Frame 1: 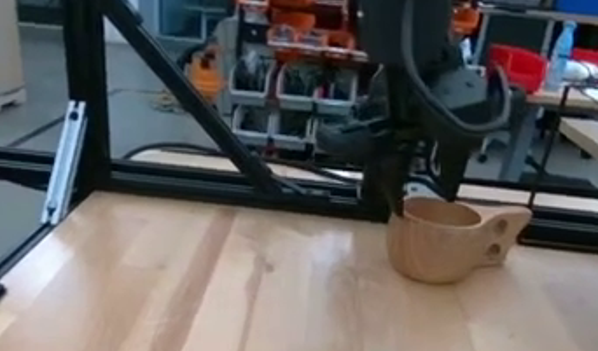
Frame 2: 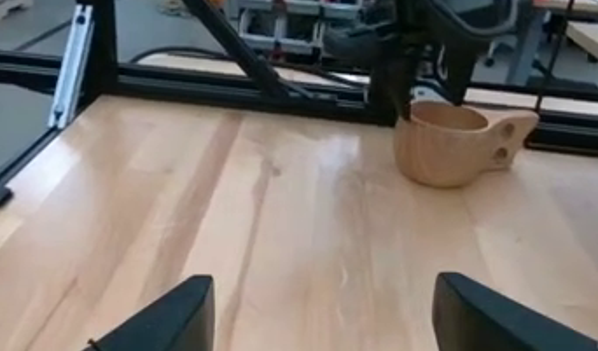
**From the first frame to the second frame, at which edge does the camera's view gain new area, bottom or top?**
bottom

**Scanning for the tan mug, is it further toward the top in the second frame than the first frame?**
yes

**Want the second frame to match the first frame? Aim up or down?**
up

